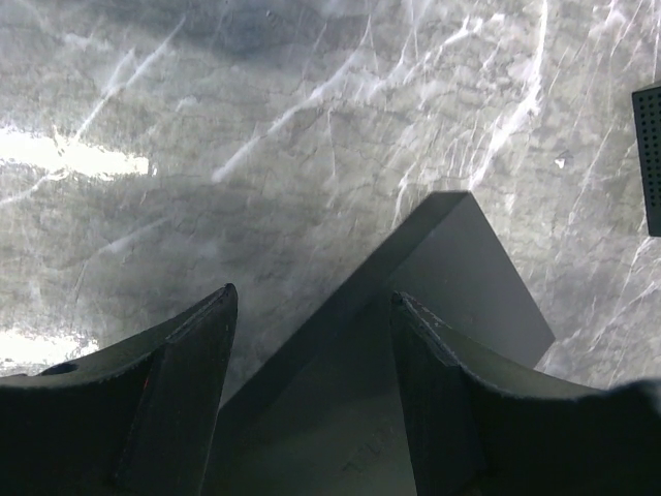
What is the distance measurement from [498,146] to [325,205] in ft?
0.342

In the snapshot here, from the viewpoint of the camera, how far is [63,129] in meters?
0.130

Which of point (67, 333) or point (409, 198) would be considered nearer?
point (67, 333)

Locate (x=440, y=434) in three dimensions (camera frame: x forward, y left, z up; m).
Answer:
(0.084, -0.023, -0.038)

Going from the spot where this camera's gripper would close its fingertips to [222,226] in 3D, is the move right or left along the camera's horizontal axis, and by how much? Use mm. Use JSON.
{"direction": "left", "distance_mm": 35}

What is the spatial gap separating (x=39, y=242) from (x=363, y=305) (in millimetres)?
113

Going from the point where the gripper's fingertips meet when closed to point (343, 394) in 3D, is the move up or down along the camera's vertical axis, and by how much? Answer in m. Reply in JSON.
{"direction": "down", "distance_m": 0.038}

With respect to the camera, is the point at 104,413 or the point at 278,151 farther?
the point at 278,151

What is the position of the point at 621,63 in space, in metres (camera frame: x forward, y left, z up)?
(0.247, -0.180, 0.115)

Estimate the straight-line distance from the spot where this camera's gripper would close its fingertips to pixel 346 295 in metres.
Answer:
0.025

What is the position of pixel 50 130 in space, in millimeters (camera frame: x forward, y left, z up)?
(129, 90, 39)

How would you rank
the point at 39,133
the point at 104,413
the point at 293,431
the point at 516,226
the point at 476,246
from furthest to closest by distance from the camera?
the point at 516,226
the point at 476,246
the point at 293,431
the point at 39,133
the point at 104,413

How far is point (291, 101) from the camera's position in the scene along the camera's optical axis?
0.530 feet

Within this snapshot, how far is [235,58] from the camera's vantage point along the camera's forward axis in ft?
0.494

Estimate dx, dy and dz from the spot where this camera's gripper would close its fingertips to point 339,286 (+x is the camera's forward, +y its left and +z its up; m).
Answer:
(0.030, -0.010, 0.002)

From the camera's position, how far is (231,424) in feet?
0.491

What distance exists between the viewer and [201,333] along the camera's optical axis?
0.109m

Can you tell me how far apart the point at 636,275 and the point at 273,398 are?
0.270m

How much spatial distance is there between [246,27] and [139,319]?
0.379 ft

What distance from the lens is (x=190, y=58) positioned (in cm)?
14.4

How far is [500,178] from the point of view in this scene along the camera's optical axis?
0.214 meters

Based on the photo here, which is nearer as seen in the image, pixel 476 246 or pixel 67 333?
pixel 67 333

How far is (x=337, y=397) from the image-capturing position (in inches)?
6.11

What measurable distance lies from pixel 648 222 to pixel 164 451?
1.065 feet

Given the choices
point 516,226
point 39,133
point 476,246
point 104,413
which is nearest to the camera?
point 104,413

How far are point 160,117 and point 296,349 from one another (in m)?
0.100

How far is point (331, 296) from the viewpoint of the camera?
0.178 meters
